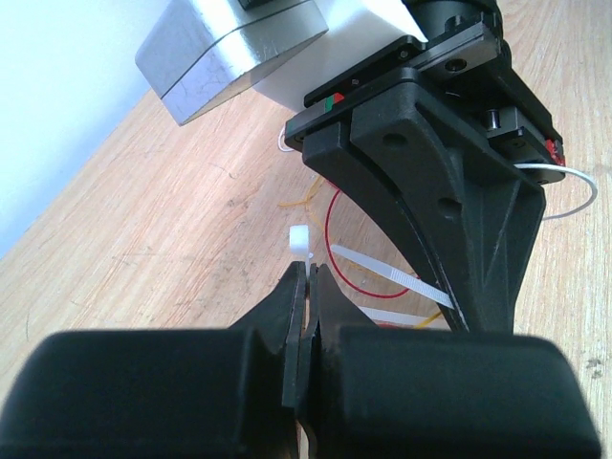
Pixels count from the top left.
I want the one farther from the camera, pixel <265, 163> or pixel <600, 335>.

pixel <265, 163>

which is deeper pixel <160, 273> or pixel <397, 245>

pixel <160, 273>

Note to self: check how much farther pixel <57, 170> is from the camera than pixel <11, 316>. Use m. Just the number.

0.182

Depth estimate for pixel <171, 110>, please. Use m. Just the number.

0.105

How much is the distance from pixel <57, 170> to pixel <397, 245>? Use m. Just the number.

0.641

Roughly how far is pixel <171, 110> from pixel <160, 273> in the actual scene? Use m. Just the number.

0.294

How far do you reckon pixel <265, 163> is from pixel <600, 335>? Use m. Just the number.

0.319

